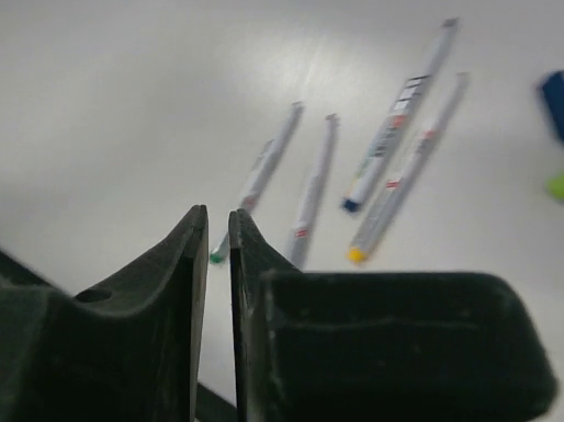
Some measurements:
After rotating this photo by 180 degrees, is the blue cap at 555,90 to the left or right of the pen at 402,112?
Left
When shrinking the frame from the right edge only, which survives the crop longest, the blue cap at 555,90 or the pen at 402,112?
The pen
